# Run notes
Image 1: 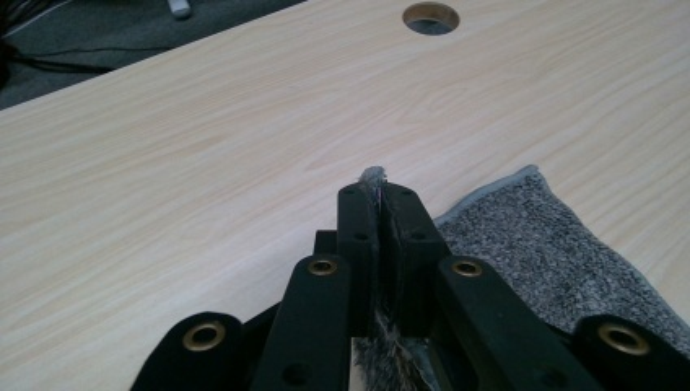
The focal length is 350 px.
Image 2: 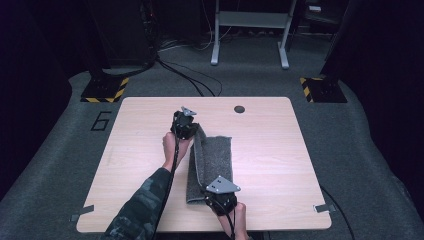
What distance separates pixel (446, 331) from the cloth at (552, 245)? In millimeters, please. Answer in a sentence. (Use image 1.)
A straight line from pixel (446, 331) to the cloth at (552, 245) would be 150 mm long.
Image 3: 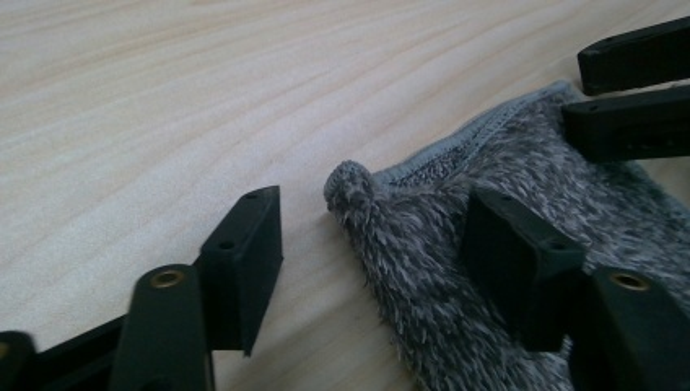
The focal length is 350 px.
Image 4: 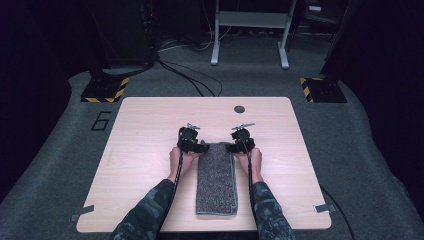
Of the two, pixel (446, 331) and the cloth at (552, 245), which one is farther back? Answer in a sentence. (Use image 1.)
Comparing how far pixel (446, 331) and the cloth at (552, 245) are from the camera, the farther is the cloth at (552, 245).
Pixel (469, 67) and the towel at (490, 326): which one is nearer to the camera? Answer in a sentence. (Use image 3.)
From the camera's viewpoint, the closer of pixel (469, 67) and the towel at (490, 326) is the towel at (490, 326).
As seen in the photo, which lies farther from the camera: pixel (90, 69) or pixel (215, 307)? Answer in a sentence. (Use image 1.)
From the camera's viewpoint, the farther of pixel (90, 69) and pixel (215, 307) is pixel (90, 69).
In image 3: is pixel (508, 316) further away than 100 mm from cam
no
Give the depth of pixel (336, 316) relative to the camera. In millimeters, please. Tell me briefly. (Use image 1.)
Pixel (336, 316) sits 60 mm from the camera.
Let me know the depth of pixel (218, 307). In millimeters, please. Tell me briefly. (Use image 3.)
The distance from the camera to pixel (218, 307) is 68 mm.
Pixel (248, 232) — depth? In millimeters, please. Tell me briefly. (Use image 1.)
The depth of pixel (248, 232) is 208 mm.
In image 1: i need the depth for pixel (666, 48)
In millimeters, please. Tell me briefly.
Pixel (666, 48) lies at roughly 280 mm from the camera.
